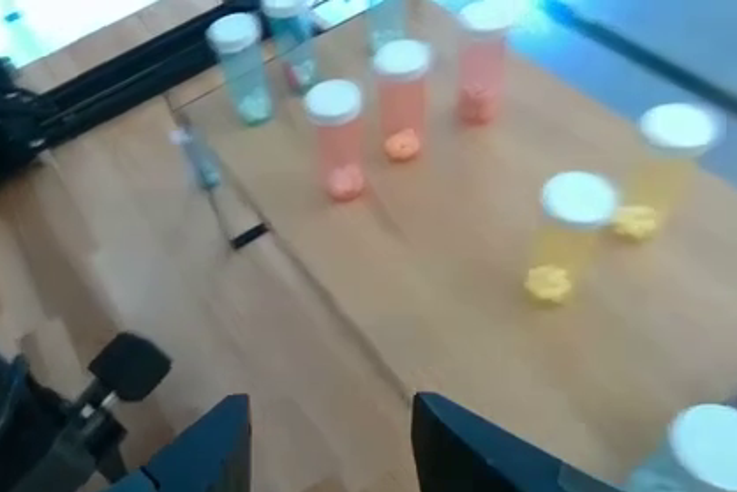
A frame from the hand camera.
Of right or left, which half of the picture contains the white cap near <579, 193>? right
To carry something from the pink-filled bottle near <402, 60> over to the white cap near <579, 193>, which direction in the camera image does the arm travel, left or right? right
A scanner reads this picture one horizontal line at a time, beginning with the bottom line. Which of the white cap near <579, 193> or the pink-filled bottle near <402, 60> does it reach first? the white cap
